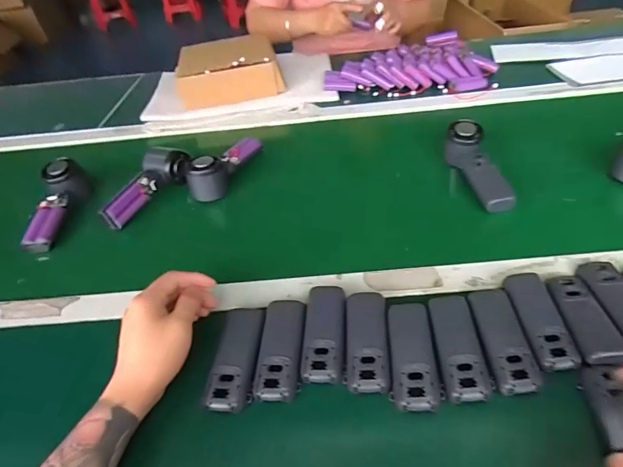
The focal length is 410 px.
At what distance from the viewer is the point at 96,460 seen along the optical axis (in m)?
0.340

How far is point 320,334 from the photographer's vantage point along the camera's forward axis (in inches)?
16.81

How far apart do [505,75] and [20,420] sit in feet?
4.081

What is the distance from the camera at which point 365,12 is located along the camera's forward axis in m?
0.966

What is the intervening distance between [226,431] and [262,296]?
17.86 inches

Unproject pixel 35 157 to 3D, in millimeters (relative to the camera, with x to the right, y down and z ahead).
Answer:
(-744, -206, 1168)

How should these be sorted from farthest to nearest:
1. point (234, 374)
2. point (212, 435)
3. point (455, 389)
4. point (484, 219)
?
point (212, 435) → point (484, 219) → point (234, 374) → point (455, 389)

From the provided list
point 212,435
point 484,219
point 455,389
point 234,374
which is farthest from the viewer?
point 212,435

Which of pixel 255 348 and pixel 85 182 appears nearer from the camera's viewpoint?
pixel 255 348

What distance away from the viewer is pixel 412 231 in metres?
0.684

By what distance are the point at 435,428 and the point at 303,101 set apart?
0.733 meters

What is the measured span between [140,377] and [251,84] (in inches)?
25.16

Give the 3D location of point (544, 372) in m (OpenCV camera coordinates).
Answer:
(0.215, 0.128, 0.369)

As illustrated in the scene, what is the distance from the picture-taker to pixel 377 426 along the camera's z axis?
0.880m

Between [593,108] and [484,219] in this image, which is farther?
[593,108]

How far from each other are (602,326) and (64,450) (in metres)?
0.480

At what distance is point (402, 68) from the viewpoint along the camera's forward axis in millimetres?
806

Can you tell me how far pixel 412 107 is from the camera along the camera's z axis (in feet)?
2.566

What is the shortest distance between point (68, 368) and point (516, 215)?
0.995m

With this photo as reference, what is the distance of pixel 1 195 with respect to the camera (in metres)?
1.210

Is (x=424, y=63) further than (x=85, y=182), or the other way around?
(x=424, y=63)

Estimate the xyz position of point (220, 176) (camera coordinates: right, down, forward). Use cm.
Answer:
(-13.7, -8.7, 63.9)

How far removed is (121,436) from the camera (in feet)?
1.184
